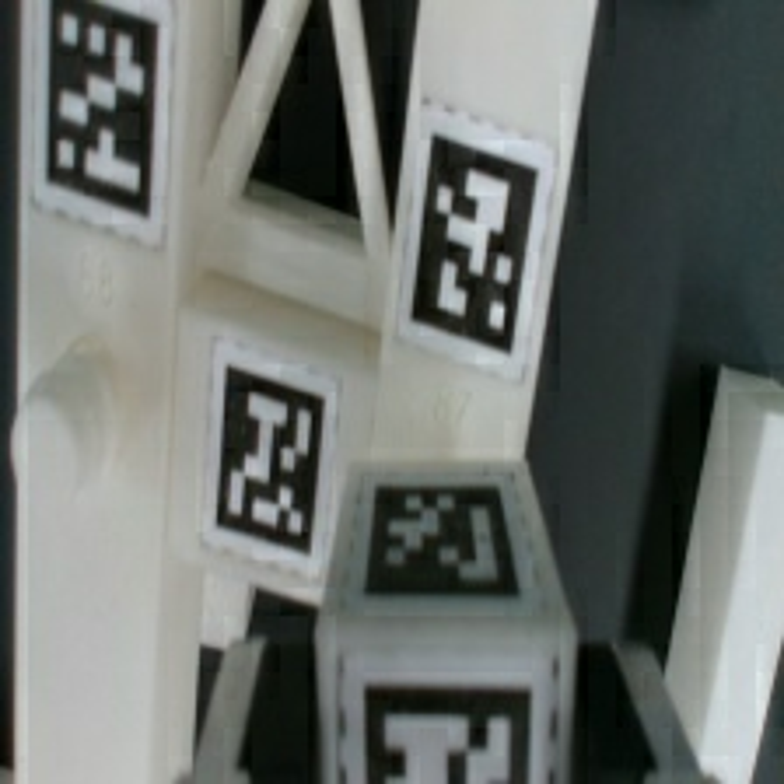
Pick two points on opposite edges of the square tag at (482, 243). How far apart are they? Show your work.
Actual size: about 2.4 cm
Opposite edges: (411, 233), (539, 251)
Size in pixels = sqrt((539 - 411)^2 + (251 - 233)^2) = 129 px
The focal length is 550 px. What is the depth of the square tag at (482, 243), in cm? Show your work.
Depth = focal length * actual size / size in pixels = 550 * 2.4 / 129 = 10.2 cm
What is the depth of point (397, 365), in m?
0.108
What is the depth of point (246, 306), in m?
0.112
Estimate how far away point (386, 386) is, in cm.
10.9
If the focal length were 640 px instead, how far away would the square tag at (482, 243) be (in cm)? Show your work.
Depth = focal length * actual size / size in pixels = 640 * 2.4 / 129 = 11.9 cm
